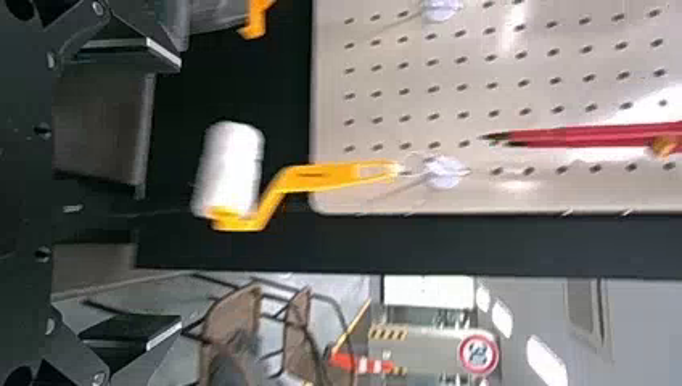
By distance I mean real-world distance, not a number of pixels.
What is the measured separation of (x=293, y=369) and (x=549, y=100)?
203.8 cm

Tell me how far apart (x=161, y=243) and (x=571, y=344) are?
410.4 cm

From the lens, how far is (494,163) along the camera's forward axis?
0.341 m

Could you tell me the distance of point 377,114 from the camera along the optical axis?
37.3 centimetres

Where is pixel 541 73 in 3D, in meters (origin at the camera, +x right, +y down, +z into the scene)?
(0.192, -0.117, 0.342)

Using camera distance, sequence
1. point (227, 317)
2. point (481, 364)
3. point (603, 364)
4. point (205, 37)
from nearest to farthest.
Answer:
1. point (205, 37)
2. point (227, 317)
3. point (603, 364)
4. point (481, 364)

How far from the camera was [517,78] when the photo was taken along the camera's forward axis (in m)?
0.347

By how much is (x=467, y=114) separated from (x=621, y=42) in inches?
6.16

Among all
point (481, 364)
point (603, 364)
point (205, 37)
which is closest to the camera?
point (205, 37)

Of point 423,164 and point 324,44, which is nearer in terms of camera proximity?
point 423,164

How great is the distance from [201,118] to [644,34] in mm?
504

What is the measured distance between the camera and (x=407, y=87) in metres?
0.370

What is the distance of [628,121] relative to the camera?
32.2cm

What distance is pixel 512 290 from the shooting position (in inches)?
170.15

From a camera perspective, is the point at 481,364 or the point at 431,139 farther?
the point at 481,364

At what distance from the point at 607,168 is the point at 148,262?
53.1 cm

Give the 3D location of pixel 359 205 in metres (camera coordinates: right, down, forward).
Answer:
(0.013, 0.014, 0.364)

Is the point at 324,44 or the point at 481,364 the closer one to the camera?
the point at 324,44

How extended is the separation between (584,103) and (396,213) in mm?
211

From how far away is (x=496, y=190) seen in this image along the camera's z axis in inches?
13.33

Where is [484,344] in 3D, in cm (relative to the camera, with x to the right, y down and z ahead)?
(176.1, 195.7, 441.8)

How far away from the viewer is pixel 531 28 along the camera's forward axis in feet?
1.146

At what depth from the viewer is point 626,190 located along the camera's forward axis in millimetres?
317
